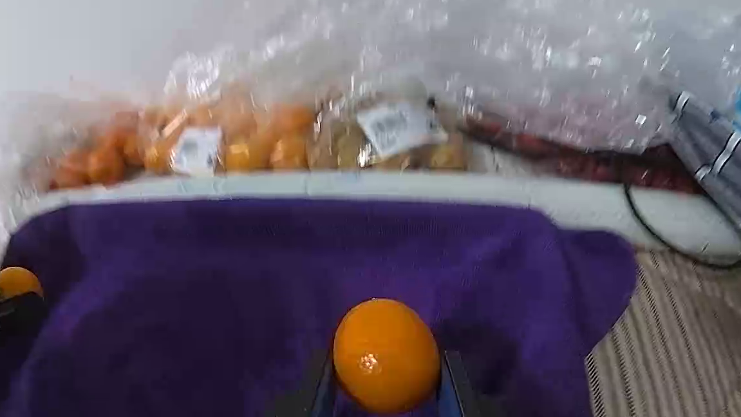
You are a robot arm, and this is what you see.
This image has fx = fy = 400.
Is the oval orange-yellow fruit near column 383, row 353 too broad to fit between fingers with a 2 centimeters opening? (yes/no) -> Yes
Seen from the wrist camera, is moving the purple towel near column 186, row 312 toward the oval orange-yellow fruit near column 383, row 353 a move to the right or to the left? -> Right
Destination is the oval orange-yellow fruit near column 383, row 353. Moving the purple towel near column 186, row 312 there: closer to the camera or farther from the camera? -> Closer
